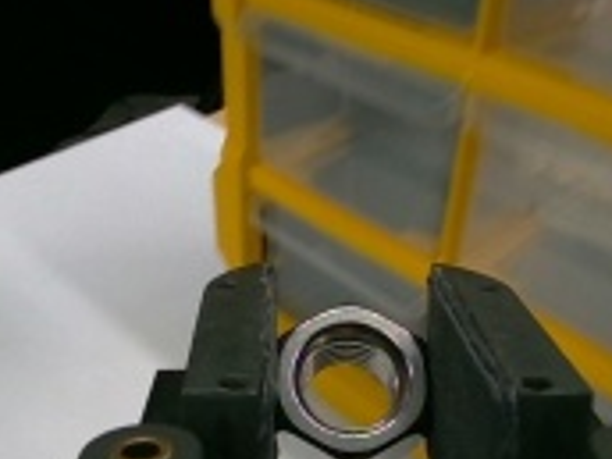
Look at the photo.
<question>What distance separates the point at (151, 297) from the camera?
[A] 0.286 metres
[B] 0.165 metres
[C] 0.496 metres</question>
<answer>[C] 0.496 metres</answer>
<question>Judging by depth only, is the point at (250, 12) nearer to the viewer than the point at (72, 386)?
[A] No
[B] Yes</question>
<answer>[B] Yes</answer>
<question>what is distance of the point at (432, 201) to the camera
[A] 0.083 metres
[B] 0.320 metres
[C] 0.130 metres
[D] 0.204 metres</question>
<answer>[B] 0.320 metres</answer>
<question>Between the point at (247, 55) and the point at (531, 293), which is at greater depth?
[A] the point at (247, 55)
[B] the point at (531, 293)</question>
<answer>[A] the point at (247, 55)</answer>
